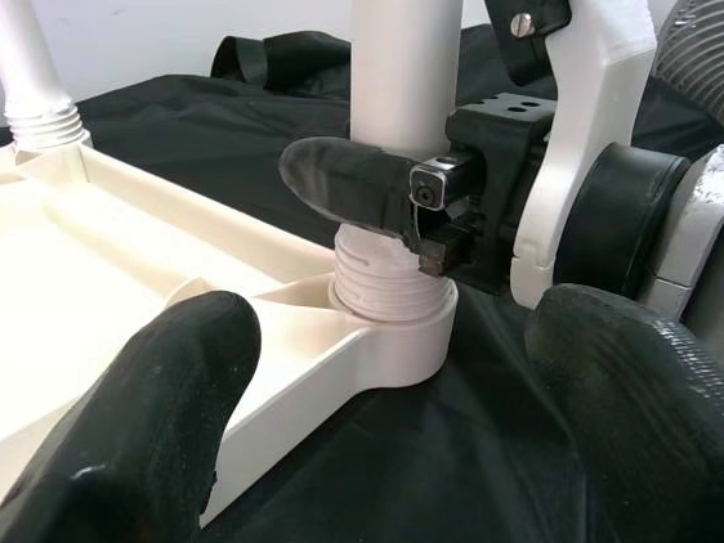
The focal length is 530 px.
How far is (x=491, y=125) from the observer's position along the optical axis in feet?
0.498

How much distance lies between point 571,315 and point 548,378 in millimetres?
15

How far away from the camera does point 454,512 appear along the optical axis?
0.176 metres

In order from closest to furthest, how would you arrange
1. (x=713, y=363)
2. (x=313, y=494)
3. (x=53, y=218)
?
(x=713, y=363) < (x=313, y=494) < (x=53, y=218)

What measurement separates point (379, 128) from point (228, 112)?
35.0 centimetres

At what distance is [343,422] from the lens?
207 millimetres

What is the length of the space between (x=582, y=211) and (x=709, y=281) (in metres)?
0.033

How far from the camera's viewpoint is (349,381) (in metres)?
0.213

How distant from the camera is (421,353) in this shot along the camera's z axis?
21.8 centimetres

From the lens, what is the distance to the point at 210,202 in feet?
0.964

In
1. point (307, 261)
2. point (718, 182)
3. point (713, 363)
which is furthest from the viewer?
point (307, 261)

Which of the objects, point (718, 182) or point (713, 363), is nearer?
point (713, 363)

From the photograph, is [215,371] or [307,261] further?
[307,261]

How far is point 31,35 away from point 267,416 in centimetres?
31.8

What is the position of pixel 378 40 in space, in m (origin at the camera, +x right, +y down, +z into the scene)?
(0.005, -0.078, 0.175)

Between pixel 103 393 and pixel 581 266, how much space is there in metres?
0.119

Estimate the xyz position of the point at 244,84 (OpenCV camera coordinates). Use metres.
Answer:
(-0.133, -0.210, 0.575)

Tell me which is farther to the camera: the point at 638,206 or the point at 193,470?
the point at 638,206

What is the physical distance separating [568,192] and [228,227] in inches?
7.69

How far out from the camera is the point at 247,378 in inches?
3.69

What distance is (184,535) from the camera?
0.212ft

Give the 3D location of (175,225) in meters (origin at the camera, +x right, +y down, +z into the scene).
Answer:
(-0.115, -0.028, 0.313)

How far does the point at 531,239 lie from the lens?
14.3 cm
